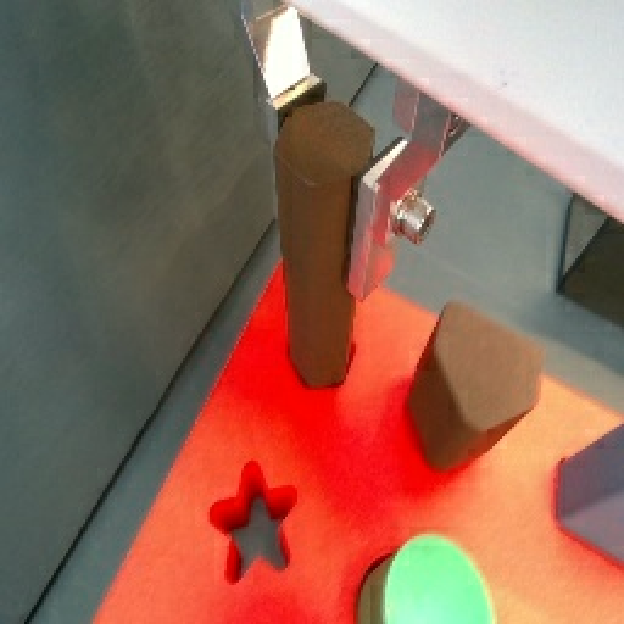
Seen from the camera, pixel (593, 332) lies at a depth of 27.3cm.
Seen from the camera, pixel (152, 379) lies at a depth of 22.7cm.
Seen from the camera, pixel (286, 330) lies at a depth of 20.4cm.
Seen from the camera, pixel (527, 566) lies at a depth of 16.1cm.
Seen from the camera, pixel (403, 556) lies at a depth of 11.5cm.
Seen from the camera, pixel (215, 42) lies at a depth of 26.1cm.
